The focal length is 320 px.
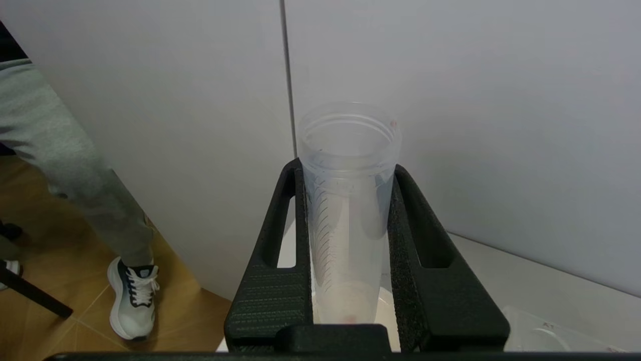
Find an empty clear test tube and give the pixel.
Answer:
(345,226)

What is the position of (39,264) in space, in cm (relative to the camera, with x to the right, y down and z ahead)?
(-97.9, 30.6, 112.8)

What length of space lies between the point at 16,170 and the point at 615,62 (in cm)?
195.4

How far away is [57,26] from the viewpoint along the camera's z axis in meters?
0.385

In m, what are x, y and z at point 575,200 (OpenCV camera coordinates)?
(0.215, 0.019, 0.266)

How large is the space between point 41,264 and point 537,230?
1.465 meters

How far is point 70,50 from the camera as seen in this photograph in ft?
1.336

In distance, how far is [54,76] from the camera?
474 mm

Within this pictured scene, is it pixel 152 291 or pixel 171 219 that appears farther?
pixel 152 291

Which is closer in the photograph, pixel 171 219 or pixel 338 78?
pixel 338 78

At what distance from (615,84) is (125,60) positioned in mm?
451

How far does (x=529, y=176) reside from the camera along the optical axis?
0.268 meters

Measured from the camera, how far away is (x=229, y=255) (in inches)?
27.48

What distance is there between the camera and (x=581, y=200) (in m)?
0.264

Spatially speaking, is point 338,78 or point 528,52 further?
point 338,78

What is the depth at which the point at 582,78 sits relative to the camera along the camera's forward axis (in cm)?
20.3

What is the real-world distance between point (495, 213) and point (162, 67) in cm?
38.2

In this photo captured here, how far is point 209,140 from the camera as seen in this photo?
41.9 cm
